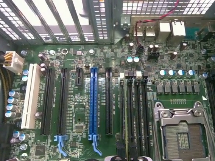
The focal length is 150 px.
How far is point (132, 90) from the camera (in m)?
0.208
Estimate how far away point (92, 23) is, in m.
0.185
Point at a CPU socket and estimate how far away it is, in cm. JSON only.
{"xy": [183, 138], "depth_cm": 19.2}
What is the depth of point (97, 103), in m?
0.203
